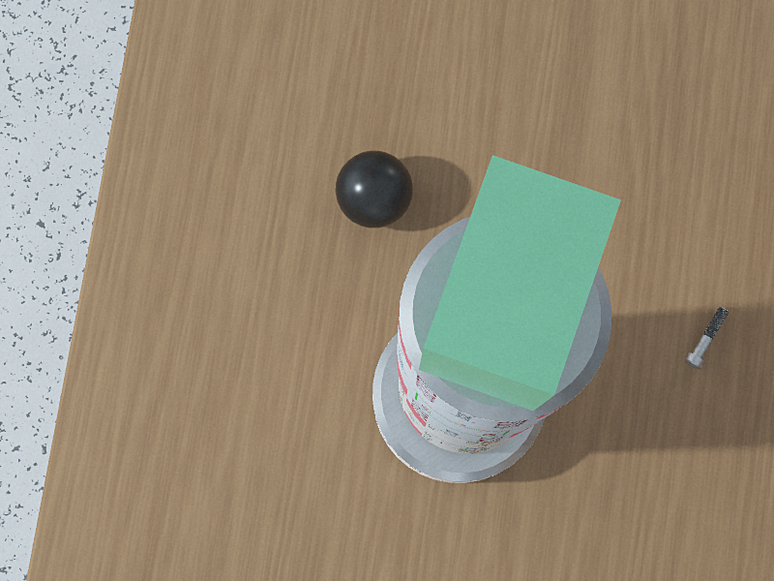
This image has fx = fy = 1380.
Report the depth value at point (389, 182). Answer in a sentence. Seen from the camera, point (389, 182) lies at a depth of 68 cm.
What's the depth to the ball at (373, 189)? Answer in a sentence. From the look of it, the ball at (373, 189) is 68 cm from the camera.
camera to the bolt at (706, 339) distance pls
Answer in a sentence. From the viewpoint of this photo, the bolt at (706, 339) is 70 cm away.
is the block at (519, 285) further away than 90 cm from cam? No
